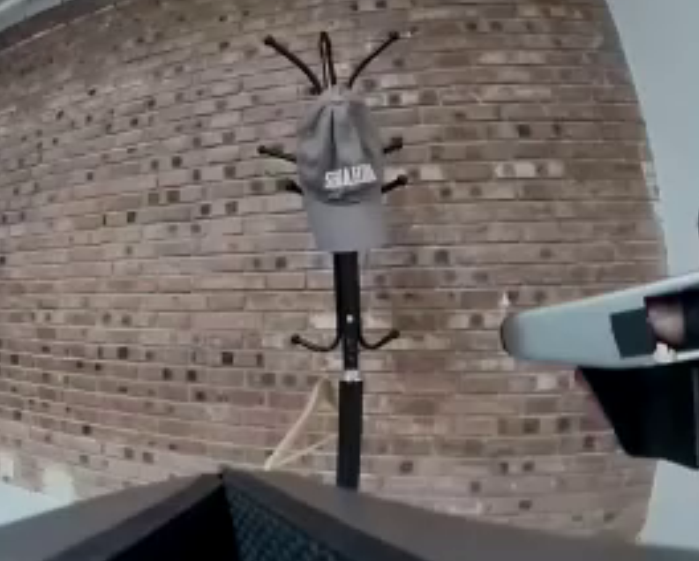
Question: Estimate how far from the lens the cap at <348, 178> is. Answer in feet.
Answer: 2.1 ft.

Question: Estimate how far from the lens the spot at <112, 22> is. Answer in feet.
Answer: 4.2 ft.

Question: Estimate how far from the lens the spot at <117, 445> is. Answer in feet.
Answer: 3.9 ft.

